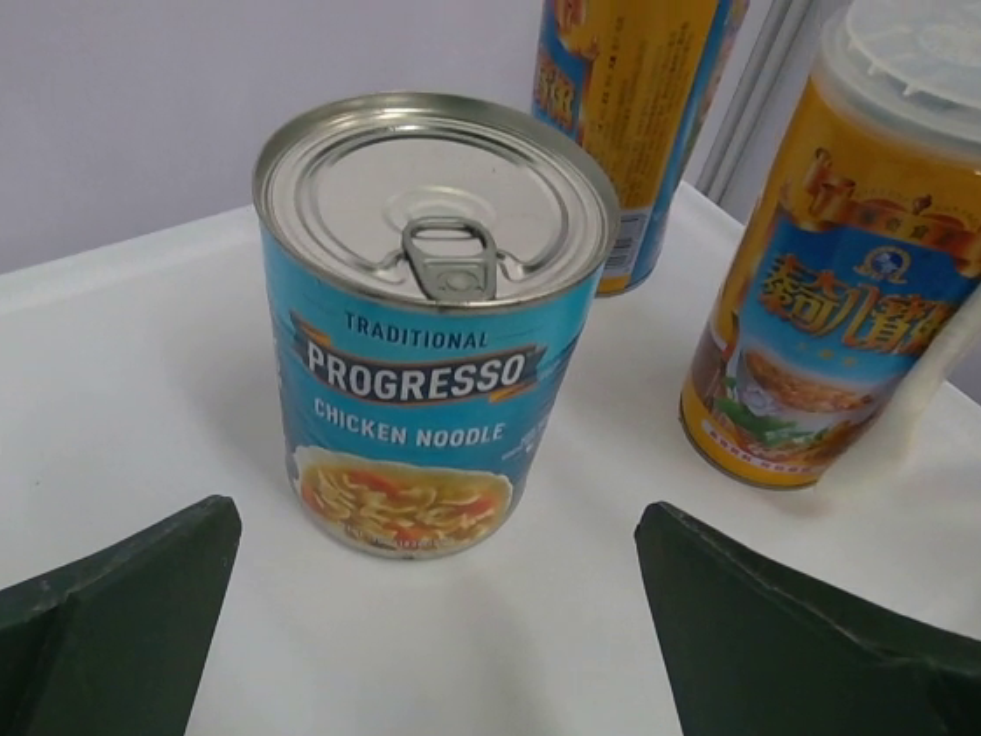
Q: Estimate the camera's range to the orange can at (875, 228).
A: Looks like 15.8 cm.
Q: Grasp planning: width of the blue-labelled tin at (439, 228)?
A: It measures about 7.6 cm.
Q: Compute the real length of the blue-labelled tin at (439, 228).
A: Best guess, 13.1 cm.
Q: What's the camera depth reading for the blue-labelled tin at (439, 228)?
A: 15.4 cm from the camera.
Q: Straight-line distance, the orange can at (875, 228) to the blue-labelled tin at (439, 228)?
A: That's roughly 10.2 cm.
